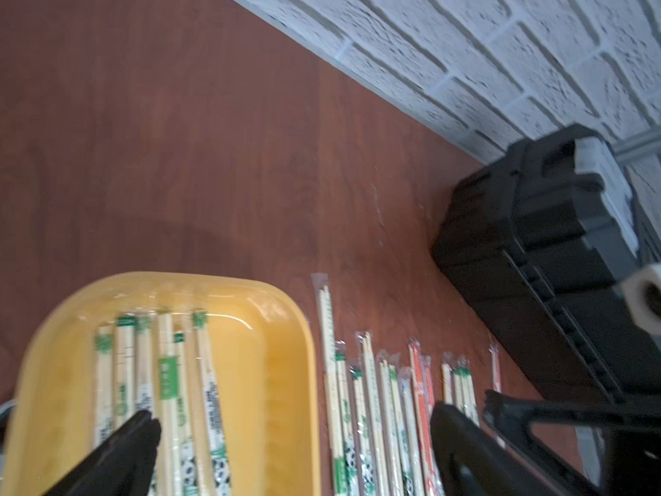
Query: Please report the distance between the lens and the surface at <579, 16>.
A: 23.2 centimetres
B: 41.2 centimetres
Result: B
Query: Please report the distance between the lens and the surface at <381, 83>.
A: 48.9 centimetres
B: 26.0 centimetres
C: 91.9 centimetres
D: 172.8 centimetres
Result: A
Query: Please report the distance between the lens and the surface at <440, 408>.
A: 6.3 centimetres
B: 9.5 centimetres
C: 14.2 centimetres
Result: B
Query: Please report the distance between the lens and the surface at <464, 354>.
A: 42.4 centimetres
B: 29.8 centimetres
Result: A
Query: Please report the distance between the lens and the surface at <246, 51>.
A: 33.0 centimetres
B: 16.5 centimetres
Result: A
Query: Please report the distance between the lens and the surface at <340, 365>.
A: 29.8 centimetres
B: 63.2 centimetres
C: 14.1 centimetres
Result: A
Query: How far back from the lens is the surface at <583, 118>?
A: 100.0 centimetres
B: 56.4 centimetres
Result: B
